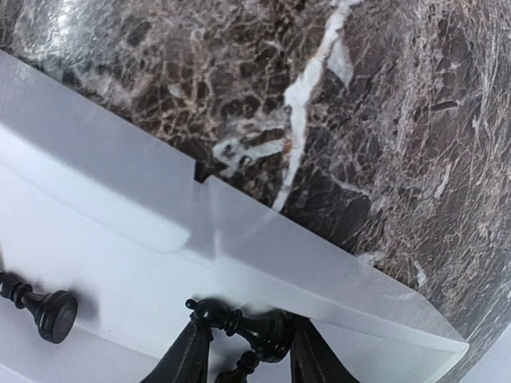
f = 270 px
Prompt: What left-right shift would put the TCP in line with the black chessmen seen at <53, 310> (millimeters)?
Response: Left 63 millimeters.

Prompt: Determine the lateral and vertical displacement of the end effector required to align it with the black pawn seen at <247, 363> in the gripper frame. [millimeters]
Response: Left 0 millimeters, down 22 millimeters.

